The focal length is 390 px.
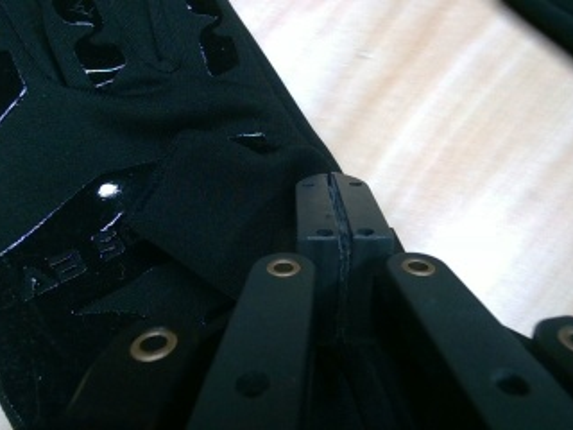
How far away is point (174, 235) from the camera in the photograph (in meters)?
0.095

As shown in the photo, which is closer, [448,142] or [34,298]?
[34,298]

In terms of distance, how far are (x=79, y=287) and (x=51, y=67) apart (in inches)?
2.35

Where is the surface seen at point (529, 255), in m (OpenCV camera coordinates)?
(0.077, 0.013, 0.119)

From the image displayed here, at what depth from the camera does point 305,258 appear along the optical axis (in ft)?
0.263

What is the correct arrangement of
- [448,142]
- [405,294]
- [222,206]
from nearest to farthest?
[405,294]
[222,206]
[448,142]

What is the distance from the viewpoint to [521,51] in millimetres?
150

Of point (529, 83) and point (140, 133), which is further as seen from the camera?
point (529, 83)

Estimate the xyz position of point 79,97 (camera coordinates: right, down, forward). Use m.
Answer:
(-0.053, -0.030, 0.102)

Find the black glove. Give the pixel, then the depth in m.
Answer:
[101,180], 0.096 m

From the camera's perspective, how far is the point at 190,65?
11.2 centimetres

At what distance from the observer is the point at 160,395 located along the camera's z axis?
0.168ft

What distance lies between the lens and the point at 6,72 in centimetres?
10.2

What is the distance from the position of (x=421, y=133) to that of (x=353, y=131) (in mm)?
24

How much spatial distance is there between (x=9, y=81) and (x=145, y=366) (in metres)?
0.088

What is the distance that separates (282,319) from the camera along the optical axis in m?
0.063

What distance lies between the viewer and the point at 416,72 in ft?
0.453
